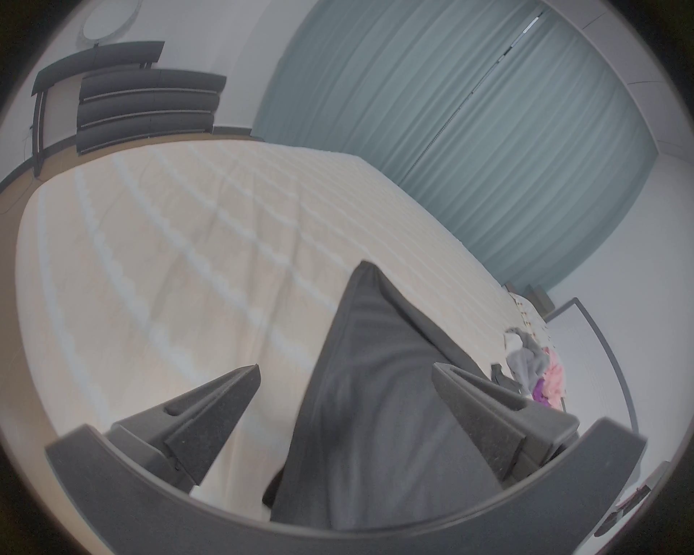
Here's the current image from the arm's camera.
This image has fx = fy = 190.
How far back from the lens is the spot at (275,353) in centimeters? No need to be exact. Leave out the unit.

16

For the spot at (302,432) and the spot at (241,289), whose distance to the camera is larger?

spot at (241,289)

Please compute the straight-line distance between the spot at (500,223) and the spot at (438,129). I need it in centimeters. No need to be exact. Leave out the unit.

85

